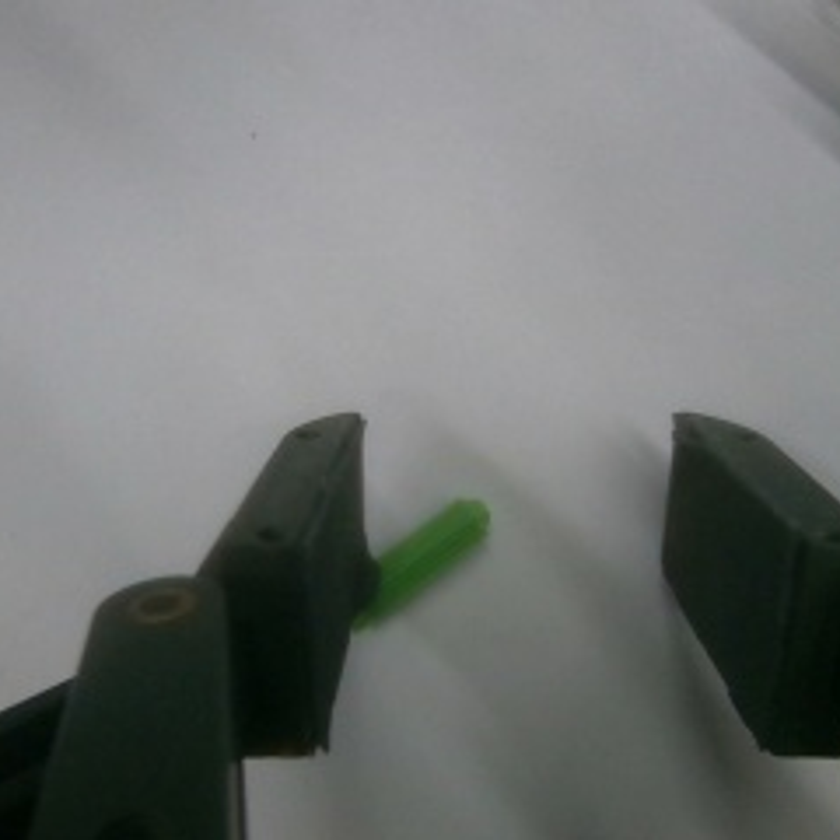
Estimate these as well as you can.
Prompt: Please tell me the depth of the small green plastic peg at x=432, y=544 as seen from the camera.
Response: 4.3 in

